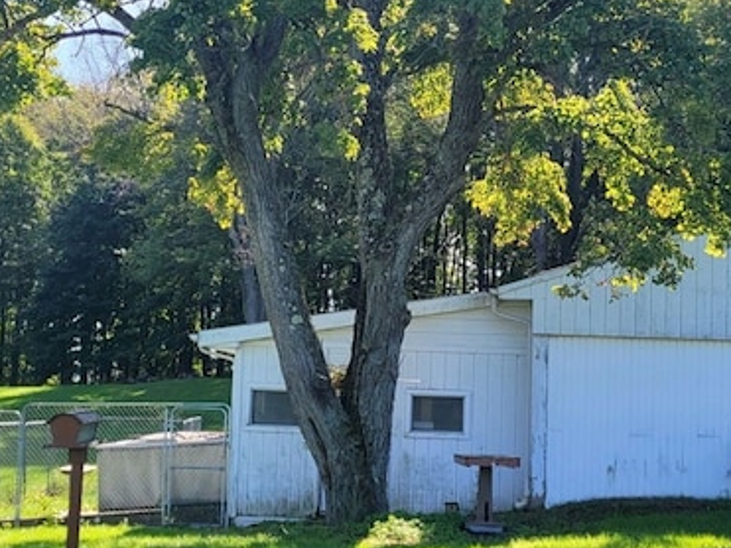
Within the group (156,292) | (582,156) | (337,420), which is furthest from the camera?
(156,292)

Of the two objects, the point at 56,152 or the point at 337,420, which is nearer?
the point at 337,420

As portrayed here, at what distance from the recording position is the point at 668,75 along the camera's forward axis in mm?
9836

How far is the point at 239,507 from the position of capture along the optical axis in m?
13.1

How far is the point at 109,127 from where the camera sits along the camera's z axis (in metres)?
15.9

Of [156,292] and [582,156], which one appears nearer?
[582,156]

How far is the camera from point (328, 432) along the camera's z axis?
10.8 metres

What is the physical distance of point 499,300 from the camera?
43.6 ft

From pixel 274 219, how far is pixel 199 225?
2023 cm

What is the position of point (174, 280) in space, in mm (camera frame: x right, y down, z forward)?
(-6403, 242, 33221)

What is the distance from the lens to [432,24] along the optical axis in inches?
407

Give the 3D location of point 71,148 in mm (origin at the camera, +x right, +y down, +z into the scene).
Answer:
(-12405, -5280, 42213)

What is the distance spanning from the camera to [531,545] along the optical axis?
29.2ft

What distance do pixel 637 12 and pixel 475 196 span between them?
5.16 metres

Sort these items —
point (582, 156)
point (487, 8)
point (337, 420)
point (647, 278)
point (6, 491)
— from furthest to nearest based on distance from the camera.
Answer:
point (582, 156) > point (6, 491) > point (647, 278) > point (337, 420) > point (487, 8)

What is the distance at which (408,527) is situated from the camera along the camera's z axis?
32.8 feet

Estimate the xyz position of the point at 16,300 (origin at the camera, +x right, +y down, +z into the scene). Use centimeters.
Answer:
(-1486, 115, 4248)

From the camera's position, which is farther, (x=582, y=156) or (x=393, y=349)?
(x=582, y=156)

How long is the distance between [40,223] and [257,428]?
31.1 metres

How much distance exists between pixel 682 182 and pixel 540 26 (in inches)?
104

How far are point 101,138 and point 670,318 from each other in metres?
8.43

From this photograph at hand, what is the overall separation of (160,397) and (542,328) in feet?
60.5

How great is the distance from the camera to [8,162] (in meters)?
41.7
